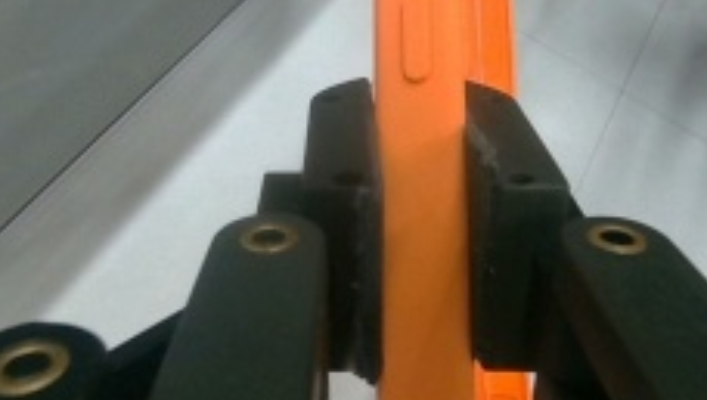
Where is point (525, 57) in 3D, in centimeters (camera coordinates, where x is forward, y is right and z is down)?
(29.5, 7.6, -6.3)

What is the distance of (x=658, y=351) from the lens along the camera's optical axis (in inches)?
2.38

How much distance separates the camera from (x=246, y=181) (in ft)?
0.771

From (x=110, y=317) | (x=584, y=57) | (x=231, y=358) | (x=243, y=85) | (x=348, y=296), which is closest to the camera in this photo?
(x=231, y=358)

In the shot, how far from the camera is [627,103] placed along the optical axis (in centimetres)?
29.5

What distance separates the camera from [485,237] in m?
0.085

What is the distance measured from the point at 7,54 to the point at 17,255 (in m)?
0.071

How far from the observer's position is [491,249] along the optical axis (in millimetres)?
84

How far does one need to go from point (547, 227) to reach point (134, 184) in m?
0.172

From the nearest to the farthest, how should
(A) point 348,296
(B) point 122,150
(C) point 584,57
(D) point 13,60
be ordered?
(A) point 348,296, (D) point 13,60, (B) point 122,150, (C) point 584,57

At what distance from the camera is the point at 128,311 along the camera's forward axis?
0.671 feet

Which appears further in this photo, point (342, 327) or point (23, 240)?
point (23, 240)

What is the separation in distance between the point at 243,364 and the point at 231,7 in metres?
0.229

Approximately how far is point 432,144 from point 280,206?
2.3 centimetres

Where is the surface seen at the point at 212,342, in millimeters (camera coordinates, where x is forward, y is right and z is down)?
(63, -13, 13)

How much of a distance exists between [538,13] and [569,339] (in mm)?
261

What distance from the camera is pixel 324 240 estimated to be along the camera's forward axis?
3.16 inches

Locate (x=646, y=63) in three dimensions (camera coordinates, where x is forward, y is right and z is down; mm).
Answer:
(310, 136, -64)

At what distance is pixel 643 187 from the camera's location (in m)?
0.275

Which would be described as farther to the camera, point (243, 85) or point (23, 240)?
point (243, 85)

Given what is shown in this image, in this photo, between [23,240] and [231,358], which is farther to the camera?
[23,240]

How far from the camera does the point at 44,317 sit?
198mm
